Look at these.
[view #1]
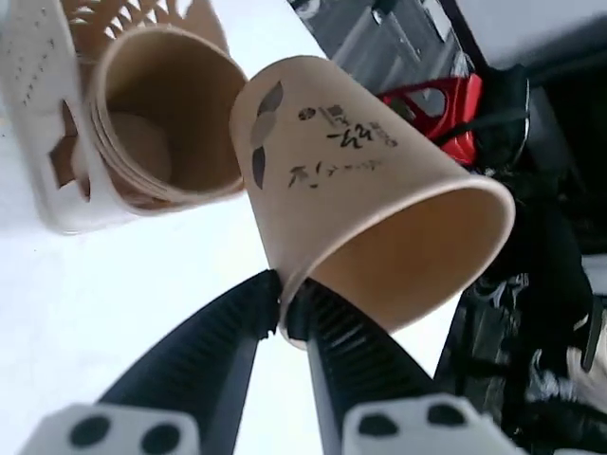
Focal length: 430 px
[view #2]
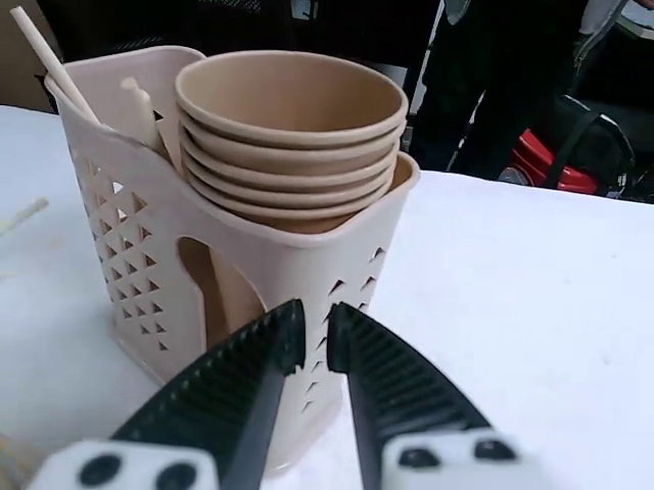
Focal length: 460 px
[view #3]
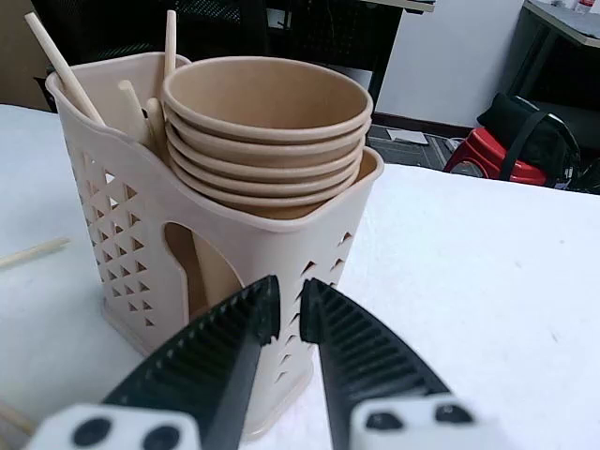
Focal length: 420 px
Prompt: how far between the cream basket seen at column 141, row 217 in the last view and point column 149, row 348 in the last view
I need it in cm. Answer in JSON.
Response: {"estimate_cm": 10.9}

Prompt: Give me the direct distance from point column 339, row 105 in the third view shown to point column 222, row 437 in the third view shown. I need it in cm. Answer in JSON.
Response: {"estimate_cm": 12.8}

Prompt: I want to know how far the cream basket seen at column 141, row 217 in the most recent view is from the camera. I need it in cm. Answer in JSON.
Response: {"estimate_cm": 18.2}

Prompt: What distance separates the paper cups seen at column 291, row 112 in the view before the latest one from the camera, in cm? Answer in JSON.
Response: {"estimate_cm": 18.5}

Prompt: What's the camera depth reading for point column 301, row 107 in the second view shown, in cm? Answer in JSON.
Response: {"estimate_cm": 18.3}

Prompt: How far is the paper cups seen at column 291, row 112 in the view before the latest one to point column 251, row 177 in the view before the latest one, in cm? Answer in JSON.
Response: {"estimate_cm": 6.7}

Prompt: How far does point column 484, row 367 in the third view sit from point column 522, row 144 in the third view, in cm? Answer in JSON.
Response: {"estimate_cm": 102.8}

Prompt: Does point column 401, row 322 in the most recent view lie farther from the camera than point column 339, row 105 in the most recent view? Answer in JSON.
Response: {"estimate": true}

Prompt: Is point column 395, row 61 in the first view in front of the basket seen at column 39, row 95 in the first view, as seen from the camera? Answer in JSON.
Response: {"estimate": false}

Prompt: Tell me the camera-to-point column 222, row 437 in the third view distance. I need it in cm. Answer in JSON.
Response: {"estimate_cm": 8.4}

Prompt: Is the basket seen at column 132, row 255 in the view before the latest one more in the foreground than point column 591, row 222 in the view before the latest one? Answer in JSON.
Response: {"estimate": true}

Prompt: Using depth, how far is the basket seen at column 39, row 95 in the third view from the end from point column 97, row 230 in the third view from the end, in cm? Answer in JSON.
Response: {"estimate_cm": 10.5}

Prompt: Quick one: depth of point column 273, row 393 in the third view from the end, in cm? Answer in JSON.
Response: {"estimate_cm": 39.1}

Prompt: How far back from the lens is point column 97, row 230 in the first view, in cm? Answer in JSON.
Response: {"estimate_cm": 31.0}

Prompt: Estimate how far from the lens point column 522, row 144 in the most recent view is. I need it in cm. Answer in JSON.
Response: {"estimate_cm": 115.6}

